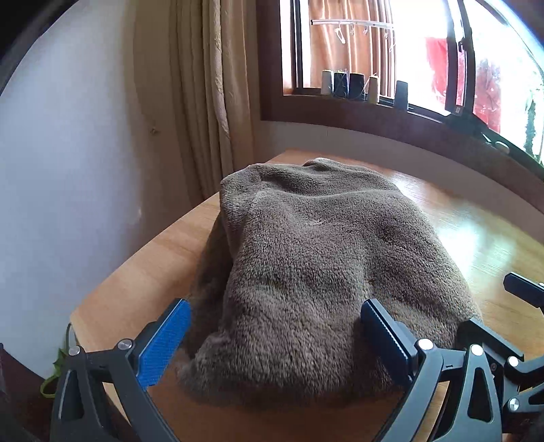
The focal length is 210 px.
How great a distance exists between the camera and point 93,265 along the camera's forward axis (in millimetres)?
657

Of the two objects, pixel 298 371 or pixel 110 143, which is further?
pixel 110 143

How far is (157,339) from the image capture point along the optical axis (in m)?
0.068

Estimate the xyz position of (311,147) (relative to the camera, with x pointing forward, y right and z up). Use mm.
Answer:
(748, 153, 341)

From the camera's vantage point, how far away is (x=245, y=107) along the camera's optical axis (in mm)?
711

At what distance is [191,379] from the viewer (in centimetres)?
8.4

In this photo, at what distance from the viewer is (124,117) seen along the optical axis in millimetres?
600

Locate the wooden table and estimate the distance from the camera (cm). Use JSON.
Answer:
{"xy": [153, 278], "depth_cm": 21.9}

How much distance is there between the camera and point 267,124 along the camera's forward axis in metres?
0.791

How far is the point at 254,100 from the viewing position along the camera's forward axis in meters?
0.738

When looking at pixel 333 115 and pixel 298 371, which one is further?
pixel 333 115

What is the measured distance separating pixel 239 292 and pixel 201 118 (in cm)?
87.9

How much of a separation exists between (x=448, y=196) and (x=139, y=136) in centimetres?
108.3

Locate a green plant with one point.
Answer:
(54, 374)

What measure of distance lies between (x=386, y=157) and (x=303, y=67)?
51.7 centimetres

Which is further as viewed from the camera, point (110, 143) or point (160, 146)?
point (160, 146)

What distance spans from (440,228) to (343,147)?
0.530 metres

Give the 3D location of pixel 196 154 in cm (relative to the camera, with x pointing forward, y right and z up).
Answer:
(90.0, -35.5, 38.5)

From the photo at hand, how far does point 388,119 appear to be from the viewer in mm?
536

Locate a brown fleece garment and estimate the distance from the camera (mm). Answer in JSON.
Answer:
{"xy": [323, 272], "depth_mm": 120}
